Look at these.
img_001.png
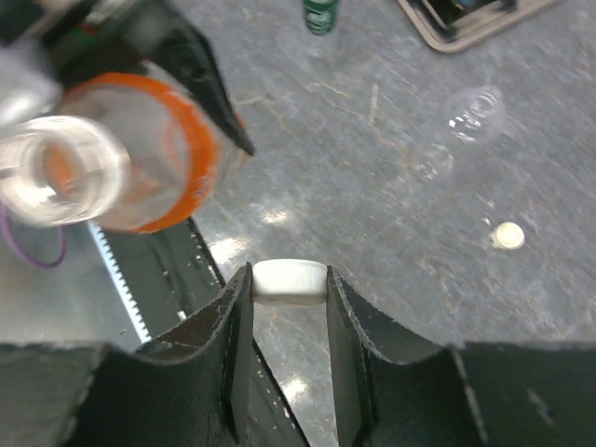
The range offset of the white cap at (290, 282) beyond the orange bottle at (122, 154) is 2.5cm.
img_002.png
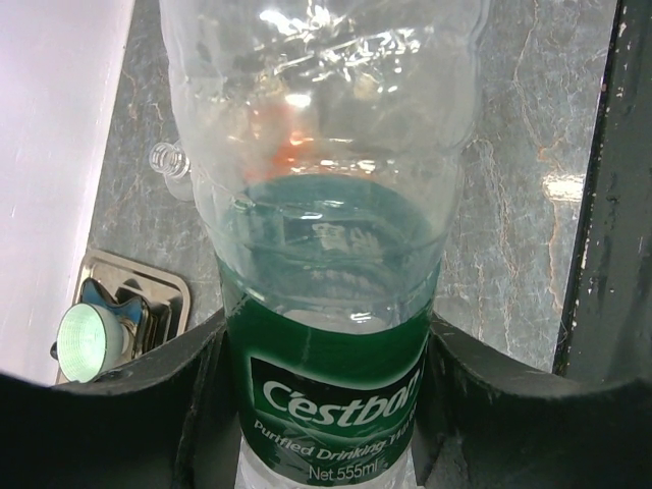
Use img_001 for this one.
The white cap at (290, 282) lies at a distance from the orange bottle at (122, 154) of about 7.0cm.
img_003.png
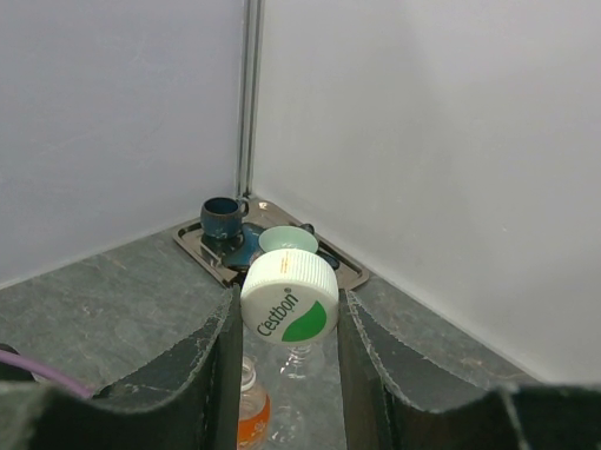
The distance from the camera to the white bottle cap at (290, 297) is 13.1cm.
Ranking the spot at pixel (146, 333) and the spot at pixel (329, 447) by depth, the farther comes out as the spot at pixel (146, 333).
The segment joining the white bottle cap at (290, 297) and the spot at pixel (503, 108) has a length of 64.7cm.
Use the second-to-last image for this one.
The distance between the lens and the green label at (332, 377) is 8.0cm.
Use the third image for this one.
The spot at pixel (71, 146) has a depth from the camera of 81.3cm.
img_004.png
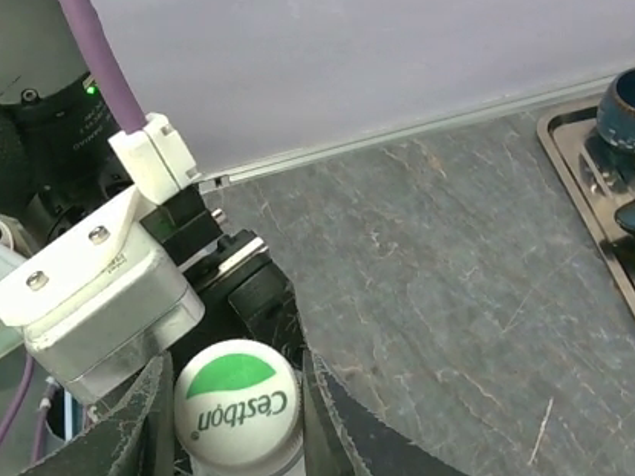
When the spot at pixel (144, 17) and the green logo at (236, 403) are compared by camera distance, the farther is the spot at pixel (144, 17).
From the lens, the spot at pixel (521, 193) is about 69.6cm away.
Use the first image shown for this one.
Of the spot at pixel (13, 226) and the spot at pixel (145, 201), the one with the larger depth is the spot at pixel (13, 226).
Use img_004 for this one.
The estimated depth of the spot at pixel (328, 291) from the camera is 64.5cm.
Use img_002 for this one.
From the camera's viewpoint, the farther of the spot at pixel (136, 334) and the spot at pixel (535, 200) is the spot at pixel (136, 334).
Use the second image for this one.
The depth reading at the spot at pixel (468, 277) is 38.9cm.
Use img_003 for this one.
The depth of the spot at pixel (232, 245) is 93.6cm.
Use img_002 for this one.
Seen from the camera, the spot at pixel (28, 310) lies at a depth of 63.2cm.
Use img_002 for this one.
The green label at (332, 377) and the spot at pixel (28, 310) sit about 74.1cm from each other.
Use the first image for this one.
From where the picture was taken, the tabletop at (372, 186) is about 51.1cm away.
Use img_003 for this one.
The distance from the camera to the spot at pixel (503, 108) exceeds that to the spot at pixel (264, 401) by 23.5cm.
